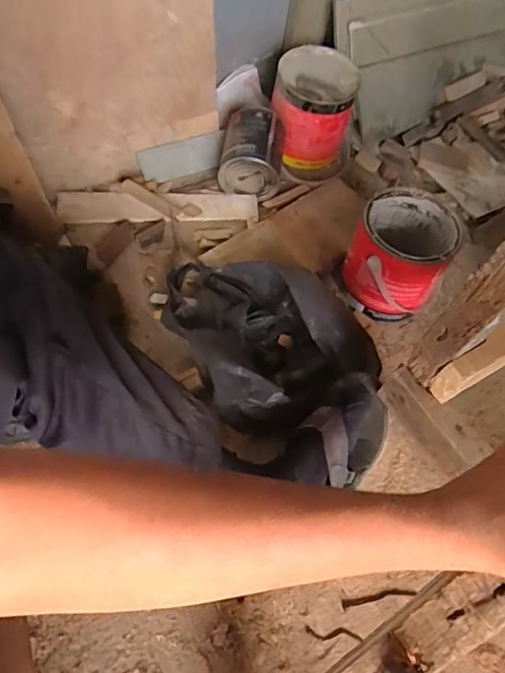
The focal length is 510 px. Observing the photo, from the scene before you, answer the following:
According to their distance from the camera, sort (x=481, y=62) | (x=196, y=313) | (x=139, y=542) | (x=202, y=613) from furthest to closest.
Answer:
(x=481, y=62) → (x=196, y=313) → (x=202, y=613) → (x=139, y=542)

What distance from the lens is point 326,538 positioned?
26.4 centimetres

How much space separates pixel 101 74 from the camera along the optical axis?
2.674 ft

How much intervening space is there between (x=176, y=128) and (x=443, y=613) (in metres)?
0.867

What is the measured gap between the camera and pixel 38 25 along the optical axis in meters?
0.731

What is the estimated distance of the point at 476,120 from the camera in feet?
3.643

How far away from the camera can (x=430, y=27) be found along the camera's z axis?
40.77 inches

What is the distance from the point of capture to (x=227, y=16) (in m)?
1.016

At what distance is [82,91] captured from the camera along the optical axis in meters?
0.816

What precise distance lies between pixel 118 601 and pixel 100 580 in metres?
0.019

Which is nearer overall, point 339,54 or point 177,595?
point 177,595

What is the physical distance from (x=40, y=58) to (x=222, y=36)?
409 mm

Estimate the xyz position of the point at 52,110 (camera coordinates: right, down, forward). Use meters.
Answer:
(-0.322, -0.364, 0.819)

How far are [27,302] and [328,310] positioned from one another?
0.431 metres

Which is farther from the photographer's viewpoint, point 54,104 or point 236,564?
point 54,104

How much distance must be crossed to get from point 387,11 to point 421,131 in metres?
0.237

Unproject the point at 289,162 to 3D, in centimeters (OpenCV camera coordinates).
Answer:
(7.2, -34.0, 99.3)

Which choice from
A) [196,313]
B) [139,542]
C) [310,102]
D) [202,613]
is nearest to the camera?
[139,542]

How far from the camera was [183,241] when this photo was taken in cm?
88.3

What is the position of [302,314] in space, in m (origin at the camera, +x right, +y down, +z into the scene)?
(0.072, -0.032, 0.728)

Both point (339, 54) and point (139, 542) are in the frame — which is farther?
point (339, 54)

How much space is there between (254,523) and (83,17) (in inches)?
31.34

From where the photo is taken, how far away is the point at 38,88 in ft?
2.573
